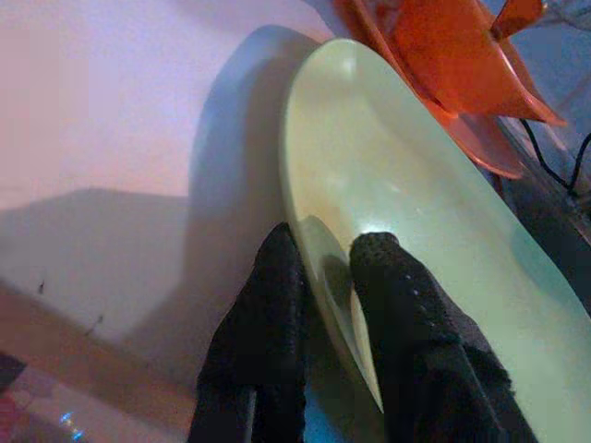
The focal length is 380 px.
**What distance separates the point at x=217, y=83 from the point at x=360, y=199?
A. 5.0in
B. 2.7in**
B

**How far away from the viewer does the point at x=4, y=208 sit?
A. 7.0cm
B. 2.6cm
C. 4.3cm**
A

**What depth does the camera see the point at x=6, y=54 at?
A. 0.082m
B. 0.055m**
A

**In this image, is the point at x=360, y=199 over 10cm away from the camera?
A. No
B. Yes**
B

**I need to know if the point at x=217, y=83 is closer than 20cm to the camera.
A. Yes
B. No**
A

